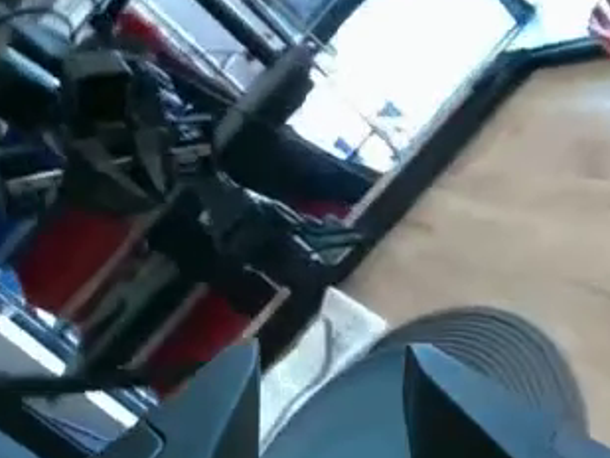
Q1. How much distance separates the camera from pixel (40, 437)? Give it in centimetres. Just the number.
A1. 72.9

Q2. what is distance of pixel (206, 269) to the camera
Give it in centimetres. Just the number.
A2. 114.1

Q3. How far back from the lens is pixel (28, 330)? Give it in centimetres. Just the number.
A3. 329.8

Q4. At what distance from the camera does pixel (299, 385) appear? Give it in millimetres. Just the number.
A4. 641

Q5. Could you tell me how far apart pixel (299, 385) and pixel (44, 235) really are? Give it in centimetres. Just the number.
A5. 224.9

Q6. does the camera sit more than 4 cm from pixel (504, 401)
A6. yes

